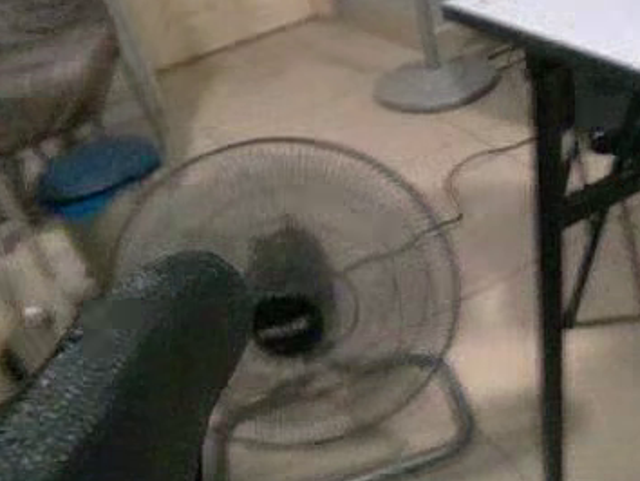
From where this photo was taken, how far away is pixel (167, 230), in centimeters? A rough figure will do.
Close to 97cm.
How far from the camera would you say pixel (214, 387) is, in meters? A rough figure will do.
It's 0.09m away.
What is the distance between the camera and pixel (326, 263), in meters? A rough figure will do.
About 0.99m.
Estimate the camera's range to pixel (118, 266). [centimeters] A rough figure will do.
Somewhere near 97cm.
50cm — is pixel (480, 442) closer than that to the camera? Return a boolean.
false
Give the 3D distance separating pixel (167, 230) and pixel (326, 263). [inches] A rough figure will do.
Estimated: 8in.
